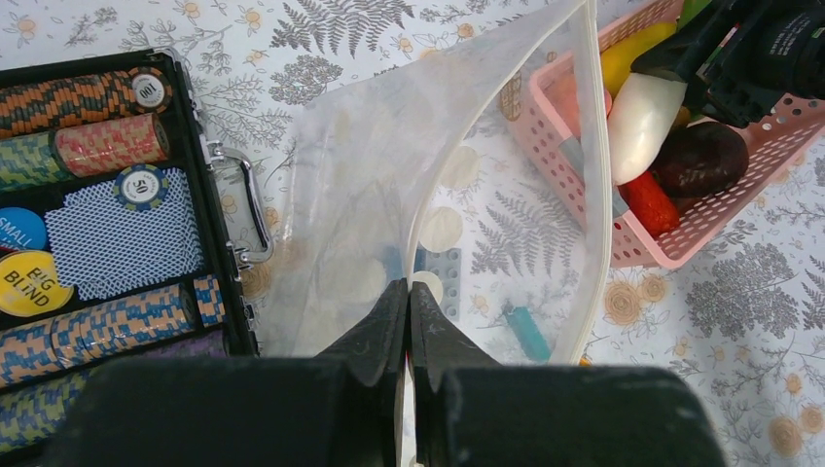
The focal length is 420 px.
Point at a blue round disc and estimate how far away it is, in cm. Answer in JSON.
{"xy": [17, 231], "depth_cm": 32.7}
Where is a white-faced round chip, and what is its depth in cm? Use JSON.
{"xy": [148, 89], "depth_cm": 35.8}
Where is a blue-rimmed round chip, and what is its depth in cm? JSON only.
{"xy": [138, 186], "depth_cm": 33.5}
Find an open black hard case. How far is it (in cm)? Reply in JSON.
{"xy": [198, 136], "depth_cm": 34.6}
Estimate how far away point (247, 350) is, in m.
0.327
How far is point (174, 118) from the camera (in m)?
0.356
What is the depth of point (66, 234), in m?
0.320
